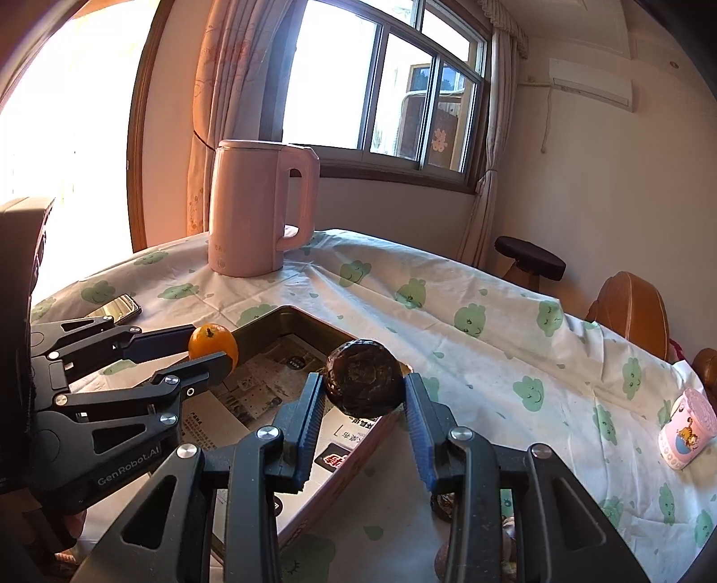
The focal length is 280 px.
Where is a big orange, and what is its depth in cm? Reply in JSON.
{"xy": [210, 339], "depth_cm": 15.0}
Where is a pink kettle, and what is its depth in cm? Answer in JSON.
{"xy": [250, 233], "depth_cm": 38.7}
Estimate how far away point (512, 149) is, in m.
1.874
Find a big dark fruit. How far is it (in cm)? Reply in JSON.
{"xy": [364, 379], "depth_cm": 10.9}
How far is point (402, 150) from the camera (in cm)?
154.8
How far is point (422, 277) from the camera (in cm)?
39.7
